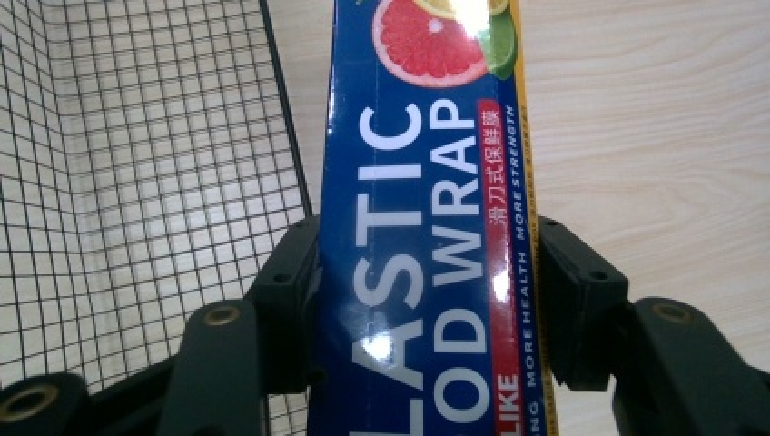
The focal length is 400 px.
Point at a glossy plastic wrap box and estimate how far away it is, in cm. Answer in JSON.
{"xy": [429, 351], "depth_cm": 7.8}
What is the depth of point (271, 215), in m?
0.264
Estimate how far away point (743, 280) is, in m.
0.297
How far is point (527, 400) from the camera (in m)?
0.074
